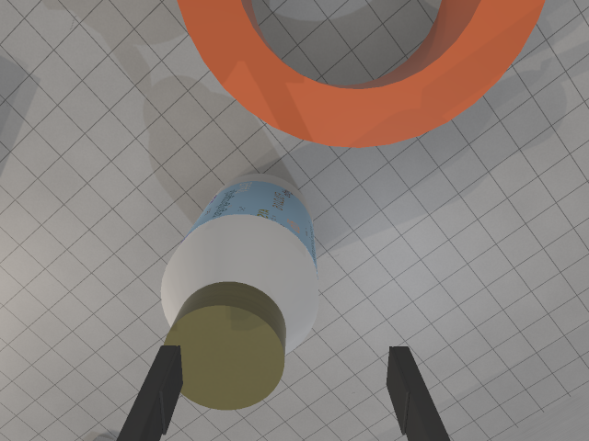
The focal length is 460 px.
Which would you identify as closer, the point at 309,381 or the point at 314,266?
the point at 314,266

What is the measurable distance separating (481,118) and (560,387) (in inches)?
5.78

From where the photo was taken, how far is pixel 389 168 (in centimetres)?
20.1

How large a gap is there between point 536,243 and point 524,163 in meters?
0.04

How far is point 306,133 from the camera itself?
0.490ft

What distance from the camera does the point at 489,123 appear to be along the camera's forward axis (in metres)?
0.20

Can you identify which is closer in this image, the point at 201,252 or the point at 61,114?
the point at 201,252

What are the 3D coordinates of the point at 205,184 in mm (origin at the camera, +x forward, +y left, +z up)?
(204, 40, 16)

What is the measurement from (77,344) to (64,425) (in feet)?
0.17

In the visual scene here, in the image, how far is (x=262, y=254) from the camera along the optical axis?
0.13 m

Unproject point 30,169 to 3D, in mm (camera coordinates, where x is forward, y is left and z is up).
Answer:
(203, 117, 23)

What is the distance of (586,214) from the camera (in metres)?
0.21

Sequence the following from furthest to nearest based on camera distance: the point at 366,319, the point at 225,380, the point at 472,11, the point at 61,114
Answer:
the point at 366,319
the point at 61,114
the point at 472,11
the point at 225,380

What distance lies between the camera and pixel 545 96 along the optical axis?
191 millimetres

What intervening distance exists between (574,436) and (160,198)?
2.009ft

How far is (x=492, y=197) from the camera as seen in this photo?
205 millimetres

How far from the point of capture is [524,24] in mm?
138
